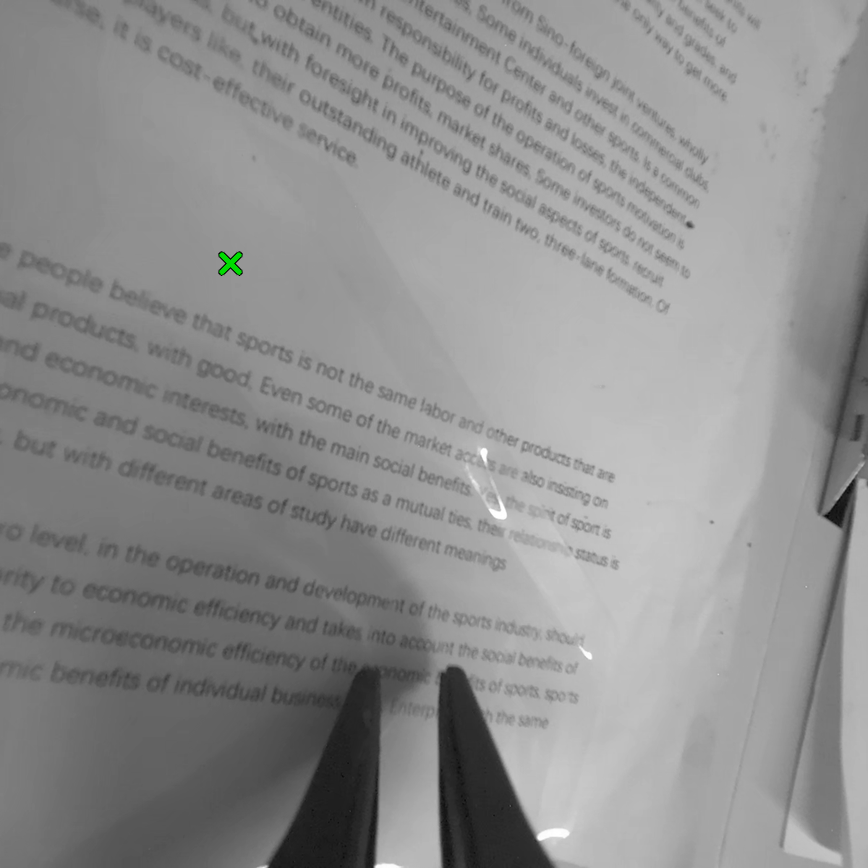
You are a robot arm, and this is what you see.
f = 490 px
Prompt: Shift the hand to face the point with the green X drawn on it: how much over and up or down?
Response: Getting the TCP in line with the point with the green X drawn on it takes 3.1 centimetres left and 7.3 centimetres up.

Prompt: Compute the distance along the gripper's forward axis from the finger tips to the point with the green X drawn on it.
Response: In the pointing direction, the distance still to close between the jaws and the point with the green X drawn on it is 3.3 centimetres.

